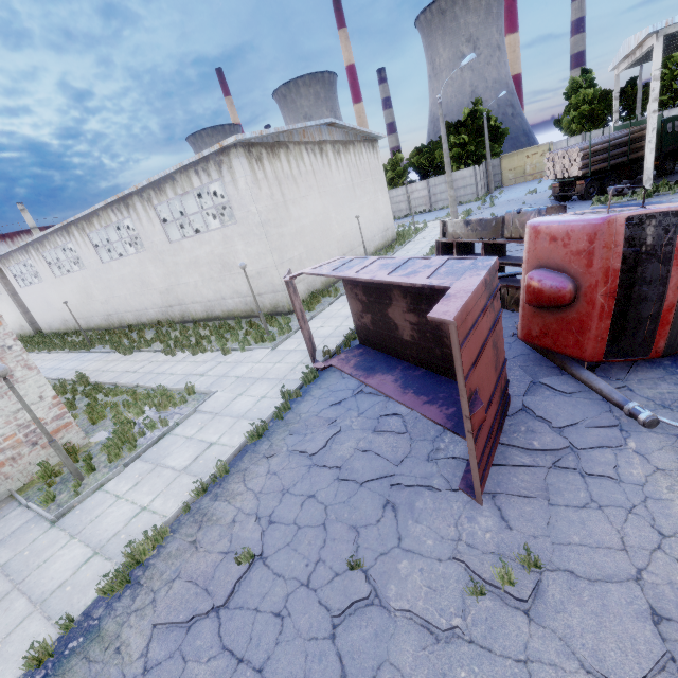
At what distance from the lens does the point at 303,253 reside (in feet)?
60.3

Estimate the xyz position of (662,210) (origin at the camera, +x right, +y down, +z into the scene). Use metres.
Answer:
(5.59, -2.22, 5.86)

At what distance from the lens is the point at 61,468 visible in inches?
366

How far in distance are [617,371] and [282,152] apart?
1669 cm

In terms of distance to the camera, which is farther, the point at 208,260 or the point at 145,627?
the point at 208,260

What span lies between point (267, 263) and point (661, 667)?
16420 millimetres

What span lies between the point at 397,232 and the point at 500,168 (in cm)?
2444

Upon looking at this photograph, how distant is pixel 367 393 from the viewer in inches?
347

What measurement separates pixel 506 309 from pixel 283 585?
32.9 feet

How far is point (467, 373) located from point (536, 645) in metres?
3.00

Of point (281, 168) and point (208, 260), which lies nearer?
point (281, 168)

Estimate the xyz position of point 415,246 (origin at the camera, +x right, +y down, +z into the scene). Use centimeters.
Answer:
(567, -685, 2505)

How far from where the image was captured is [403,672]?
146 inches

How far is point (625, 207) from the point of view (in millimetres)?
7094

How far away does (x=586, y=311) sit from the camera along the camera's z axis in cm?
655

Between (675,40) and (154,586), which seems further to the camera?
(675,40)

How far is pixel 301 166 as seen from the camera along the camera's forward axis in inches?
725

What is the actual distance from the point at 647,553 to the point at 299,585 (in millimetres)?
4462

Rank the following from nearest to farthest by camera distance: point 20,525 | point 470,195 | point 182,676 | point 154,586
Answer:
point 182,676 → point 154,586 → point 20,525 → point 470,195

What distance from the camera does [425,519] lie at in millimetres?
5227

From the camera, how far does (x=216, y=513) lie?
6.52 meters

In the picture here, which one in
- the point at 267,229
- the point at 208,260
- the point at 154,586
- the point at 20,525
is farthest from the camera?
the point at 208,260

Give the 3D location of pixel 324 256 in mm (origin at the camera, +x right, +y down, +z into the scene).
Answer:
(-848, -4866, 20094)
